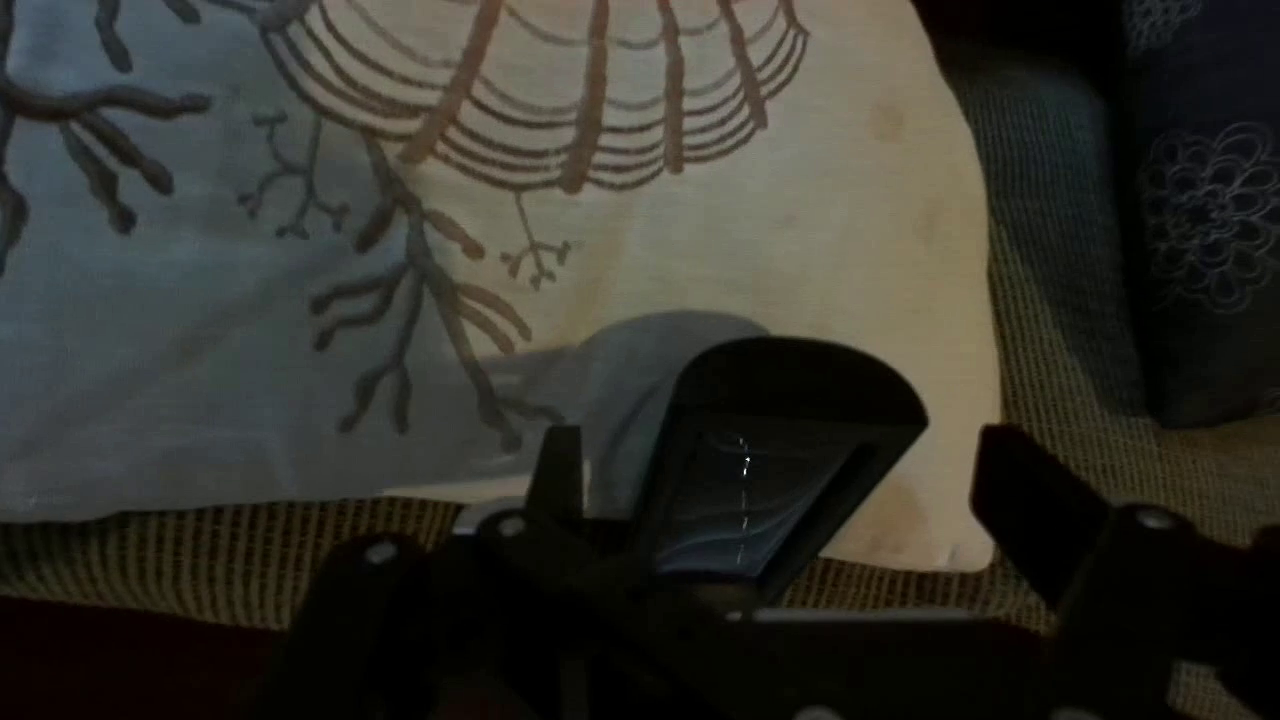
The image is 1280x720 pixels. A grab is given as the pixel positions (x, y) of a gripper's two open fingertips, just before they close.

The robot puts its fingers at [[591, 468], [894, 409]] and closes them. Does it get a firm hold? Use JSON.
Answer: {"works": true}

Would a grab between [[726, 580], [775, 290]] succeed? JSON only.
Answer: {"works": false, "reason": "slips"}

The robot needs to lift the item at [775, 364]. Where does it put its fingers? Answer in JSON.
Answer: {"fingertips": [[609, 381], [891, 352]]}

